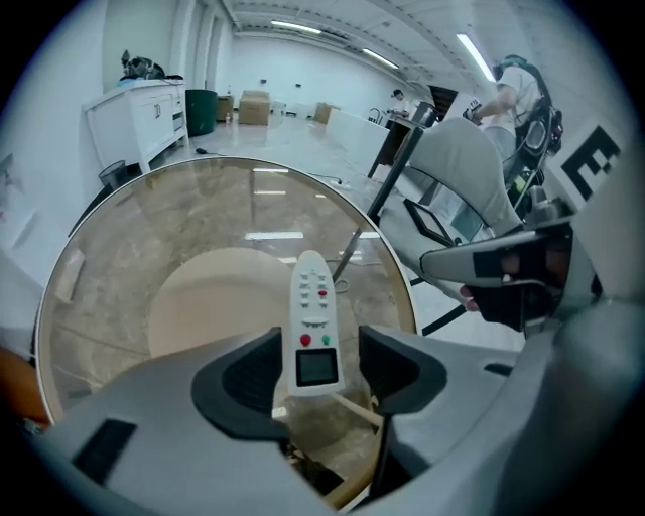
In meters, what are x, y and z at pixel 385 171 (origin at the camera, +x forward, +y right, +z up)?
(1.933, 0.927, 1.207)

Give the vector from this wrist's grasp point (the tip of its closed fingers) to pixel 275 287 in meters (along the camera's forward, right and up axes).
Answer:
(0.296, -0.132, -0.035)

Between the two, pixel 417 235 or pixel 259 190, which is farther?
pixel 259 190

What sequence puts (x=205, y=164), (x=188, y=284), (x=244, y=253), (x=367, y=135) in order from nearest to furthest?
(x=205, y=164) < (x=188, y=284) < (x=244, y=253) < (x=367, y=135)

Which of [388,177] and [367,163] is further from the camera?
[367,163]

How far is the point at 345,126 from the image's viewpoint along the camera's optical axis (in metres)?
2.245

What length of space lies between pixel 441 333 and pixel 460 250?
0.928 metres

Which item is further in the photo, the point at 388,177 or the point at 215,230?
the point at 215,230

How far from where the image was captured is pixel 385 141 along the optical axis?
131.6 centimetres

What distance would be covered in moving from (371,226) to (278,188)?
0.235m

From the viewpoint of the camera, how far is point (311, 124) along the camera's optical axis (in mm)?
3337

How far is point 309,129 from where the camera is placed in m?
2.780

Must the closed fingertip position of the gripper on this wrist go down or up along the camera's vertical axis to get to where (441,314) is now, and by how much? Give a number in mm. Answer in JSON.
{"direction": "down", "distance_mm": 308}

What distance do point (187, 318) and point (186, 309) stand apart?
0.079 ft

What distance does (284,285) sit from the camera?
1.362 ft

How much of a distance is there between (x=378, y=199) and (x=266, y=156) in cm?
151.9

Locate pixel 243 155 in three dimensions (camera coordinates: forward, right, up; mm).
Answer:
(1274, -776, 1007)

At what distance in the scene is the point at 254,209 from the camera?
37.8 centimetres

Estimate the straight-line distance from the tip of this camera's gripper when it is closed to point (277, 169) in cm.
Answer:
34.7

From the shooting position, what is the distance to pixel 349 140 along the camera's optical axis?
87.08 inches

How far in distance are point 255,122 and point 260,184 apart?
10.370 feet

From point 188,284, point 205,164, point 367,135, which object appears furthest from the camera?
point 367,135

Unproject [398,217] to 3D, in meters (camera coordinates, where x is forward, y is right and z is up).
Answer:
(0.328, 0.181, 0.090)

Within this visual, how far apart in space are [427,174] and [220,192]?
67.4 centimetres

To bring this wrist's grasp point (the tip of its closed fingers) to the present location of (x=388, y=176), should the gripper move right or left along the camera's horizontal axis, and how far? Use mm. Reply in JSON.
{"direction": "right", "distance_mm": 144}

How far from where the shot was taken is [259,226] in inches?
15.92

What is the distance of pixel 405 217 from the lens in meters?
0.336
